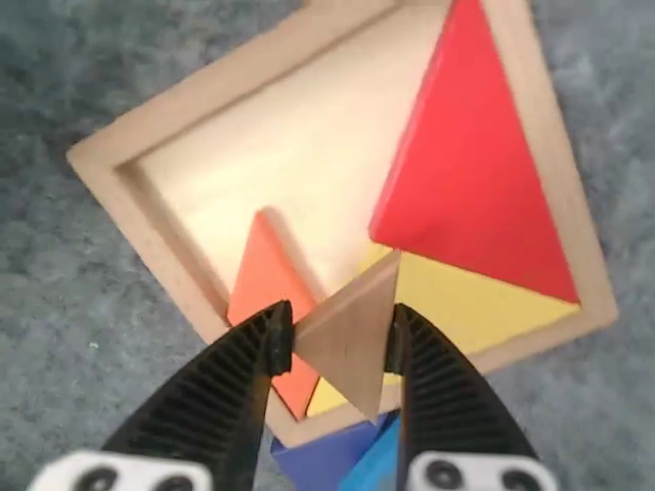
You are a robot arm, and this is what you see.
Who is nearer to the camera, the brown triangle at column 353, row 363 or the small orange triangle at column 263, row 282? brown triangle
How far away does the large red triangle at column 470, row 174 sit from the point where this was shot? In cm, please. 13.1
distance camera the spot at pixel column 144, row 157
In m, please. 0.133
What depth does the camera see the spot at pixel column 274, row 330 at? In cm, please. 11.3
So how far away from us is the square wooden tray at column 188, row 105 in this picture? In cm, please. 12.5
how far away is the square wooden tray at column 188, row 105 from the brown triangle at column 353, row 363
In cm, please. 8.0
